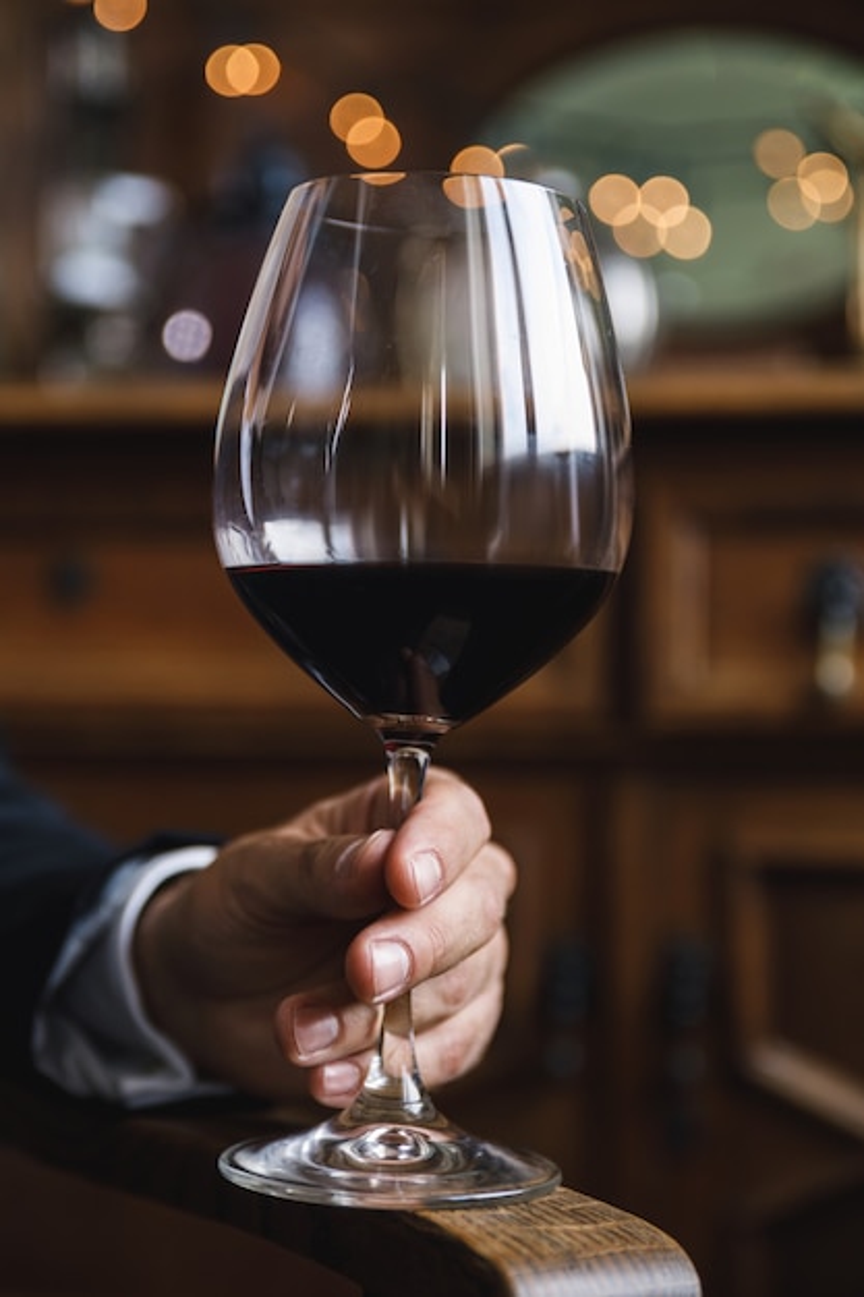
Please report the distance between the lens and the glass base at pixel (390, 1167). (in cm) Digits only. 65
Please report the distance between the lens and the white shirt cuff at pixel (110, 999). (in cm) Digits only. 82
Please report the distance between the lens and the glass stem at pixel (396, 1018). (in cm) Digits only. 67
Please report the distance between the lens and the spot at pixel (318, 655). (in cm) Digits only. 68
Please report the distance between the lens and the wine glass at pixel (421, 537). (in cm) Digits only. 64
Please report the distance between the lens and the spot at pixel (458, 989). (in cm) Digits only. 78
